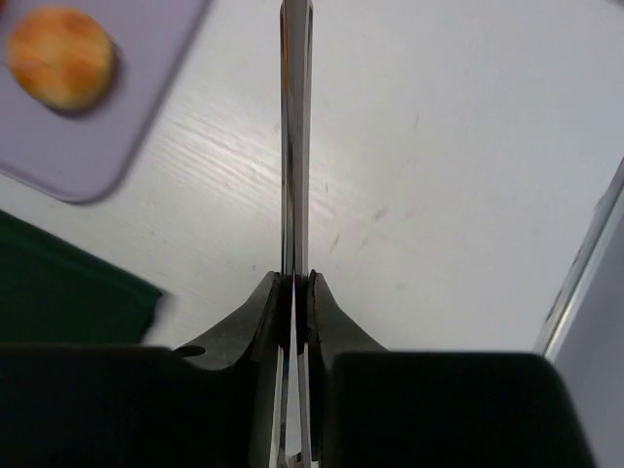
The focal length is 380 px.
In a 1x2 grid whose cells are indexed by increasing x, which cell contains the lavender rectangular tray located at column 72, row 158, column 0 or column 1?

column 0

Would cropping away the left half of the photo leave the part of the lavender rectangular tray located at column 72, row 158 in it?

no

